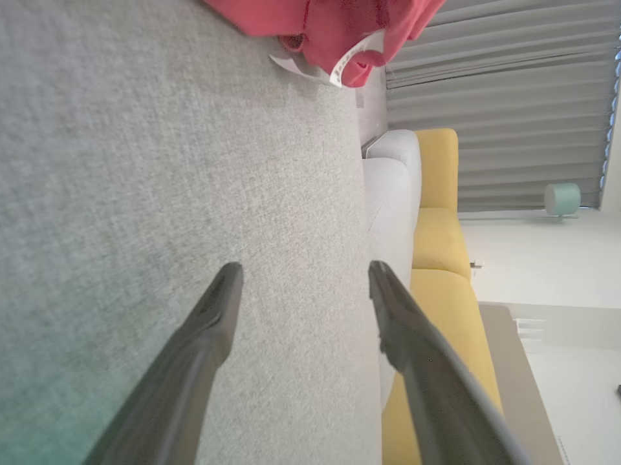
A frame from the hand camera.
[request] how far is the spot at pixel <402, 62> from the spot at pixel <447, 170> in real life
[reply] Just about 1310mm.
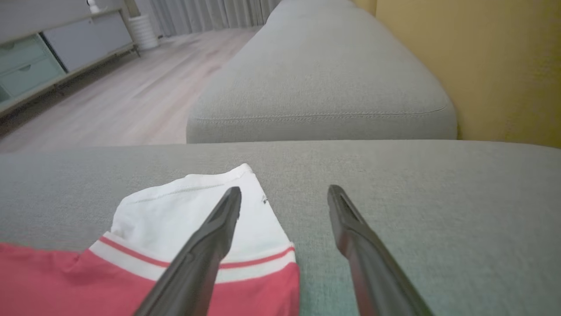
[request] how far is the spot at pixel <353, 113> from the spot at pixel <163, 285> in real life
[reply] Just about 393mm.
